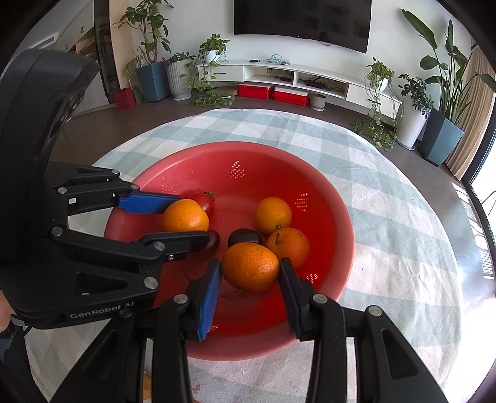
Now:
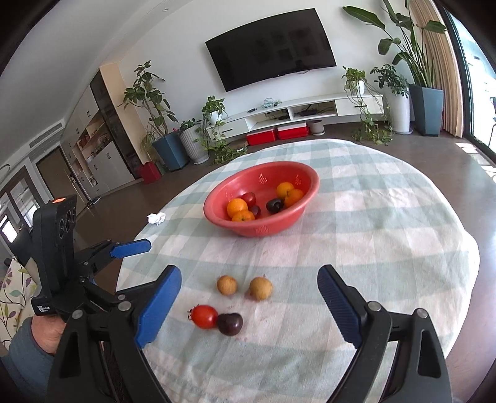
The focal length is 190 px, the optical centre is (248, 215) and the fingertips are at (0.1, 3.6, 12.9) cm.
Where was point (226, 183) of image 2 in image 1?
[172, 163]
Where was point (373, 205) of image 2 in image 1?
[398, 292]
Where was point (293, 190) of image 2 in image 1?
[290, 230]
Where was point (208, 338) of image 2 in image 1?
out of view
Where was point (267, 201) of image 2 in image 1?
[235, 230]
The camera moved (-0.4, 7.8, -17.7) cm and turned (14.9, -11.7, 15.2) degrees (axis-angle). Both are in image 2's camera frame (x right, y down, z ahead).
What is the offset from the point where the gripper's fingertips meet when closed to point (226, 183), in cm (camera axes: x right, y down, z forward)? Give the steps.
Match in image 1: (172, 163)
Lens distortion: small
Corrected for the turn = (172, 163) rotated by (-14.9, 11.7, -15.2) degrees = (211, 230)
Shift in y = 230 - 183 = 47 px
Pixels from centre = 230 - 215 = 15 px
Depth = (focal length * move down - pixels from centre * move ahead) / shift = (190 * 7.8 - 15 * (-17.7)) / 47 = (1482 - (-265.5)) / 47 = 1747.5 / 47 = 37.2 cm
Right of the camera = (x - centre x) * depth / focal length = (226 - 248) * 37.2 / 190 = -4.3 cm
Down from the camera = (y - centre y) * depth / focal length = (183 - 215) * 37.2 / 190 = -6.3 cm
From the fingertips = (right, down, depth) - fingertips = (-4.3, -6.3, 37.2) - (0.1, 3.6, 12.9) = (-4.4, -9.9, 24.3) cm
Between the fingers? no
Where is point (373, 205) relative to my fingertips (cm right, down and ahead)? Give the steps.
Match in image 1: (398, 292)
Lens distortion: too large to triangulate
Depth by eye ~ 26.0 cm
Right of the camera ~ 20.3 cm
Down from the camera ~ -1.5 cm
From the fingertips = (right, down, depth) - fingertips = (20.3, -1.5, 26.0) - (0.1, 3.6, 12.9) = (20.2, -5.1, 13.1) cm
Between the fingers? no
